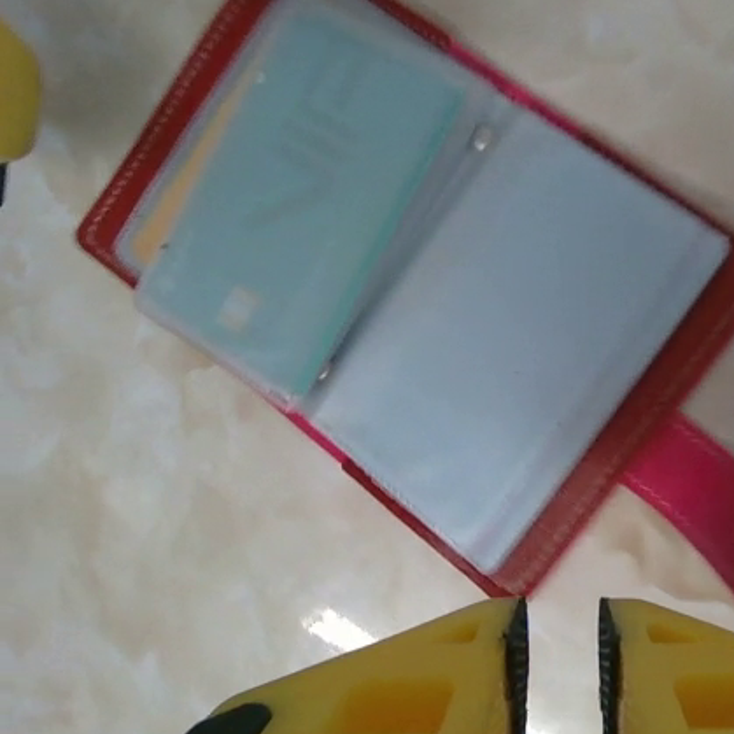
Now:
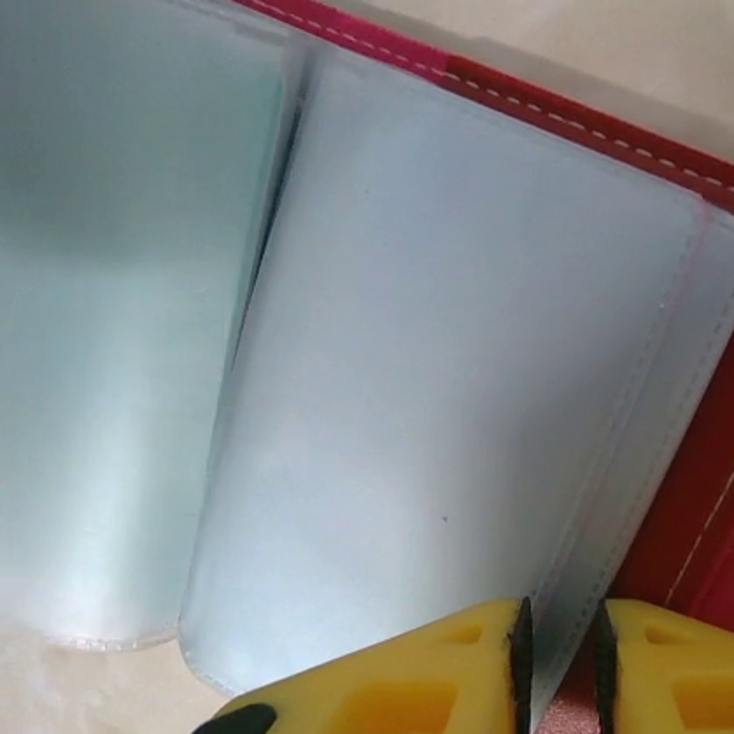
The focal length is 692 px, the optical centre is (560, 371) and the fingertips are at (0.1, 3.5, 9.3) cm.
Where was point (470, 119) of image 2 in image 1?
[592, 163]
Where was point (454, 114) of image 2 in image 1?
[584, 160]
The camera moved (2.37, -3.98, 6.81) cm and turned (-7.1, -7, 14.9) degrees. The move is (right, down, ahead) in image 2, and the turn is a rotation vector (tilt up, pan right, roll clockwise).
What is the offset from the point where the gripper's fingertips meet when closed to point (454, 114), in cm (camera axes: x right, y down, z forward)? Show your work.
Same point in image 1: (584, 160)
Lens distortion: small
With the camera's turn undone = (584, 160) rotated by (7.1, 7, -14.9) degrees = (602, 51)
Shift in x = 602 - 454 = 148 px
Pixels from centre = 602 - 560 = 42 px
Depth = (focal length · move right - pixels from centre · move ahead) / shift = (692 · 2.37 - 42 · 6.81) / 148 = (1640.04 - 286.02) / 148 = 1354.02 / 148 = 9.1 cm
Right of the camera = (x - centre x) · depth / focal length = (454 - 560) · 9.1 / 692 = -1.4 cm
Down from the camera = (y - centre y) · depth / focal length = (114 - 371) · 9.1 / 692 = -3.4 cm
From the fingertips = (right, down, depth) - fingertips = (-1.4, -3.4, 9.1) - (0.1, 3.5, 9.3) = (-1.5, -6.9, -0.2) cm
Between the fingers? no
